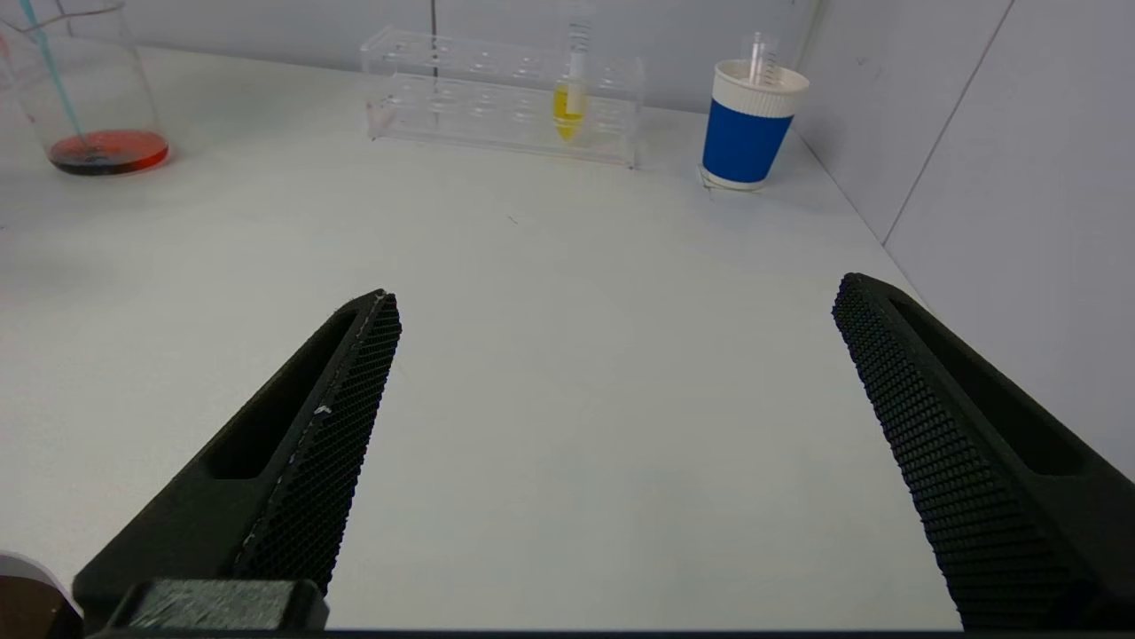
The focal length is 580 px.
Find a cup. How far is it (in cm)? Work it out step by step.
Pixel: (750, 107)
Endpoints: (745, 190), (760, 84)
Apparent span = √((760 - 745)² + (190 - 84)²) = 107 px
Actual span ≈ 9.0 cm
Distance from the camera = focal length × actual span / apparent span = 580 × 9.0 / 107 = 48.8 cm
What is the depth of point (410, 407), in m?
0.276
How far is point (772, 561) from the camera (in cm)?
23.4
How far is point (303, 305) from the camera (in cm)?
32.4
